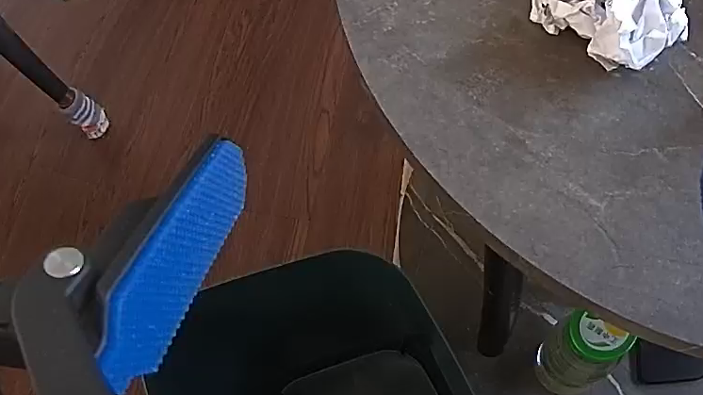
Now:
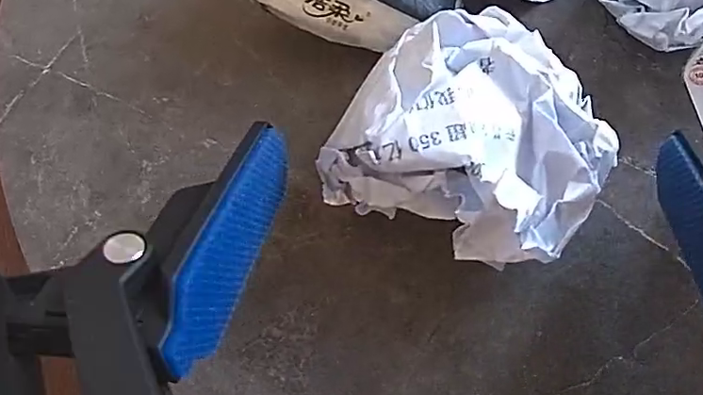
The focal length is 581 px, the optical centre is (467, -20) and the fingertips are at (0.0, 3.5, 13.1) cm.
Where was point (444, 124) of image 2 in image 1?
out of view
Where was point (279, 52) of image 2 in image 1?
out of view
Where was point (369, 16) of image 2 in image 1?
out of view
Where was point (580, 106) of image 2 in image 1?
[673, 1]
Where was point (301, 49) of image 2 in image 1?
out of view
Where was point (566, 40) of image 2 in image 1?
out of view
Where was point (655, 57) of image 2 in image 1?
out of view
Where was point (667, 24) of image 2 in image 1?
out of view
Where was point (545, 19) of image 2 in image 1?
out of view
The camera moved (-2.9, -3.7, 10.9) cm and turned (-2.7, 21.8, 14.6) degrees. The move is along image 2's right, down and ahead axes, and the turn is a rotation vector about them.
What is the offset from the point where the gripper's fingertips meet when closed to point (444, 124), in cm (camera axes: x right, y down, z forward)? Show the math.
Match in image 1: out of view, so can't triangulate
Depth by eye ≈ 10.1 cm
Right of the camera = (x − centre x) × depth ÷ focal length = (444 − 467) × 10.1 ÷ 581 = -0.4 cm
Down from the camera = (y − centre y) × depth ÷ focal length = (124 − (-20)) × 10.1 ÷ 581 = 2.5 cm
From the fingertips = (right, down, depth) − fingertips = (-0.4, 2.5, 10.1) − (0.0, 3.5, 13.1) = (-0.4, -1.0, -3.0) cm
Between the fingers? maybe
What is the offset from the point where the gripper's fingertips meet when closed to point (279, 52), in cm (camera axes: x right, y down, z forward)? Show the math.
Match in image 1: out of view, so can't triangulate
Depth by eye ≈ 15.1 cm
Right of the camera ≈ -5.1 cm
Down from the camera ≈ 2.0 cm
From the fingertips = (right, down, depth) − fingertips = (-5.1, 2.0, 15.1) − (0.0, 3.5, 13.1) = (-5.1, -1.5, 2.0) cm
Between the fingers? no
